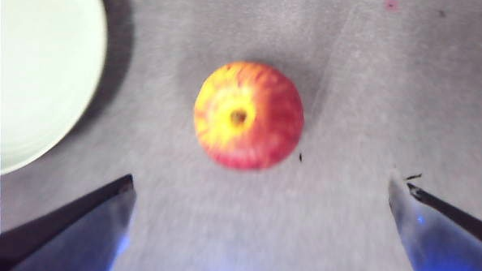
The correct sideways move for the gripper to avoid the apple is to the right.
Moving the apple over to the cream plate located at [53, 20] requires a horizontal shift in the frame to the left.
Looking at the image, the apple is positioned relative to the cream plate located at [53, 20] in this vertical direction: down.
